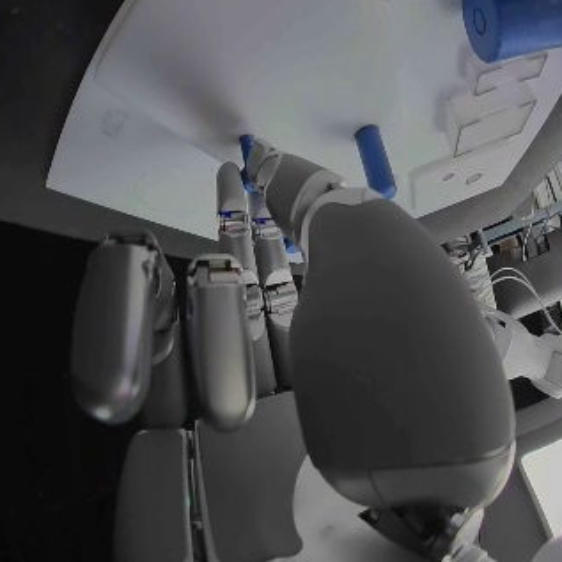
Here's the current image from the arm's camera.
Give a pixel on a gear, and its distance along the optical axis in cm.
Not visible.
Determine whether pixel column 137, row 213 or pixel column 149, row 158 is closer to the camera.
Pixel column 149, row 158.
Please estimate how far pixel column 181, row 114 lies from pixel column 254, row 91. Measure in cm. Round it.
4 centimetres.
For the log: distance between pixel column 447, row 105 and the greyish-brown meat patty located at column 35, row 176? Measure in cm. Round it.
Not found.
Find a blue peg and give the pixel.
column 374, row 158
